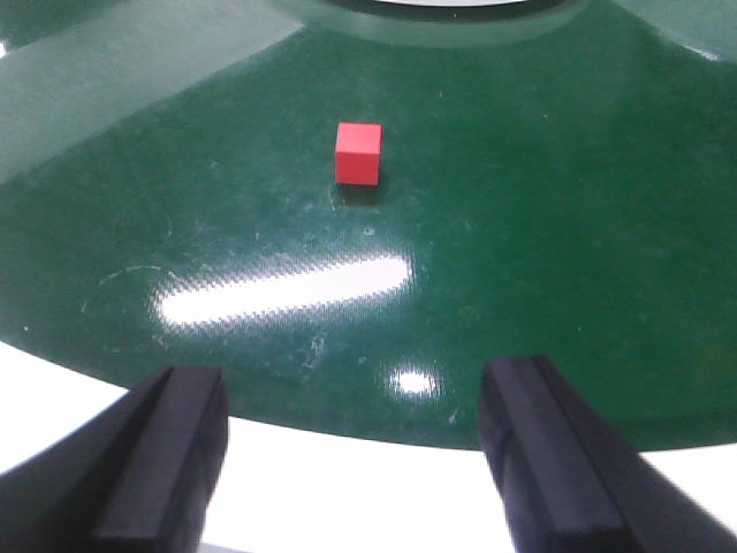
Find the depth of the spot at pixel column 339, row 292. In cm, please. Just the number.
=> 39.5
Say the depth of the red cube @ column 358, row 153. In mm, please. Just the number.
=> 438
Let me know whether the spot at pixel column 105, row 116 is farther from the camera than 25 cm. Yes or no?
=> yes
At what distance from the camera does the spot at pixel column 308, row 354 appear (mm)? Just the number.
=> 366
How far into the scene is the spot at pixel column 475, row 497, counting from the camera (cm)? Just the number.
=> 27.8
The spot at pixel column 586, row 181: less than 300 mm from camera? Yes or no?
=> no
